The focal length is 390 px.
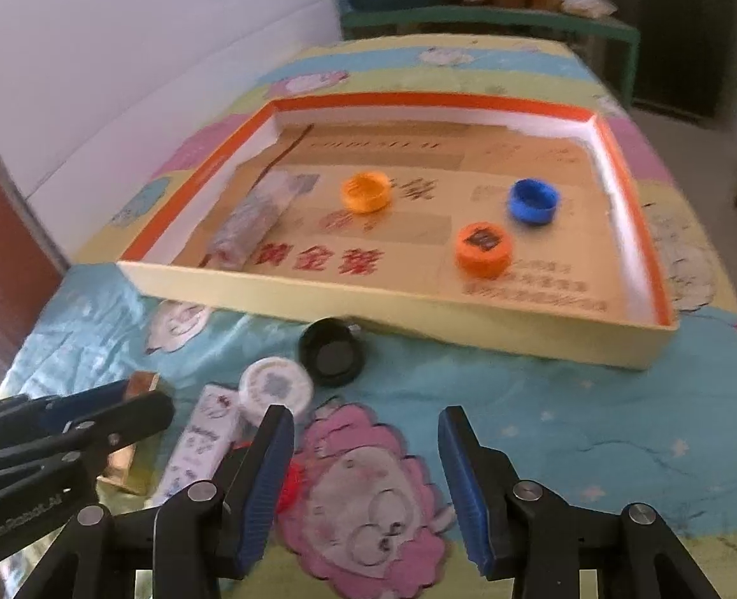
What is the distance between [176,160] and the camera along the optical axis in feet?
1.198

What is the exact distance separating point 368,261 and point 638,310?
0.147 m

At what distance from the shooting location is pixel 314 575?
0.386ft

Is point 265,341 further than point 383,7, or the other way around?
point 383,7

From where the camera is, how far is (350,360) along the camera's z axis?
16.7cm

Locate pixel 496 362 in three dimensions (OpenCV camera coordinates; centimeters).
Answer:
(5.6, 2.7, 16.4)

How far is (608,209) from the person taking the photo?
217 millimetres

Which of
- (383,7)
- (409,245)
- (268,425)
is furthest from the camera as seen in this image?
(383,7)

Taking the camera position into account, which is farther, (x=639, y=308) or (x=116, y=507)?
(x=639, y=308)

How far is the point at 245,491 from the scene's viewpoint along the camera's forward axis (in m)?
0.076

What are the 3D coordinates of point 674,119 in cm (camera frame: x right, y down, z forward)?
(158.3, -95.5, 142.3)

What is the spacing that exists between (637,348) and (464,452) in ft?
0.345

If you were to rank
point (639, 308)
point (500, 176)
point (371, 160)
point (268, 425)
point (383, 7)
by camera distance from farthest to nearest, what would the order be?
point (383, 7) → point (371, 160) → point (500, 176) → point (639, 308) → point (268, 425)

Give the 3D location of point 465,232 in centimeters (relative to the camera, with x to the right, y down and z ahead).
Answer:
(5.1, -3.6, 20.1)

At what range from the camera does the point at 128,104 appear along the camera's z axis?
1.023ft

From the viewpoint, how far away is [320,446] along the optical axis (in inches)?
6.01

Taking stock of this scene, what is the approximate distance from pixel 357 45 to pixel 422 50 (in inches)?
5.77

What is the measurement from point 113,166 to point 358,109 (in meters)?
0.244

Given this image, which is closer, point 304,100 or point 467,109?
point 467,109

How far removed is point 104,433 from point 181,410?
49 mm

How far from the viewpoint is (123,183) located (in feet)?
1.075

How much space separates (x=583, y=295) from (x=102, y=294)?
0.309 meters

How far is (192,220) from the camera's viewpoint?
10.39 inches
